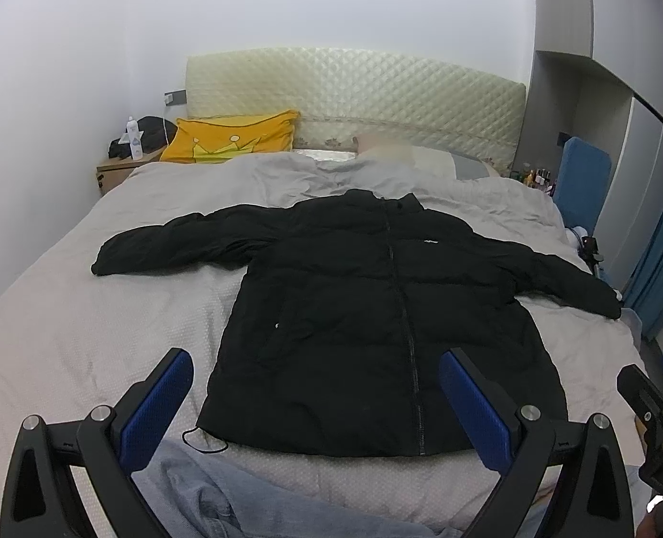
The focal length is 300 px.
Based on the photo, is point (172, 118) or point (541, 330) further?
point (172, 118)

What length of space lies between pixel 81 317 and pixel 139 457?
615 millimetres

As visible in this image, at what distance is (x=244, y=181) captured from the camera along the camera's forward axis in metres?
0.87

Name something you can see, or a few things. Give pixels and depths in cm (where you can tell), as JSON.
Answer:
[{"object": "grey bedspread", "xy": [82, 325], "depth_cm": 43.7}, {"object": "black puffer jacket", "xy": [360, 306], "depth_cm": 49.2}, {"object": "nightstand", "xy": [117, 167], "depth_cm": 114.4}, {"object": "yellow pillow", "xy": [230, 136], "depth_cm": 120.5}, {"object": "headboard", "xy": [369, 91], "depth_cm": 121.5}, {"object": "blue board", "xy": [581, 177]}]

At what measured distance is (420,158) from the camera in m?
1.10

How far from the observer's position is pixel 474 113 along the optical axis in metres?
1.20

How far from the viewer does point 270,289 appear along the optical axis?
0.52 metres

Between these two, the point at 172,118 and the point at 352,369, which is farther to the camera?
the point at 172,118

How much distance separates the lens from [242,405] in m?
0.34

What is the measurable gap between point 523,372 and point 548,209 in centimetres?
94.3

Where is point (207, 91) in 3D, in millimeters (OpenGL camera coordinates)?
(-624, 914, -1220)

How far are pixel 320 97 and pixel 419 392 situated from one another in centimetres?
133.3

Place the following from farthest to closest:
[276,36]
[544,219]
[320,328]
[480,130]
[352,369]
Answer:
1. [480,130]
2. [276,36]
3. [544,219]
4. [320,328]
5. [352,369]

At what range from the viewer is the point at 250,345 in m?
0.43

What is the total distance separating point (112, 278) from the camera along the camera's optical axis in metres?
0.55

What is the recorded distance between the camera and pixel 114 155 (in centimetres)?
121.3

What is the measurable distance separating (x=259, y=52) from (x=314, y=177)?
2.707 ft

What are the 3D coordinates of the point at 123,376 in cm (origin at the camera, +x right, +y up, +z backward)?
(-34.3, -18.1, -37.6)
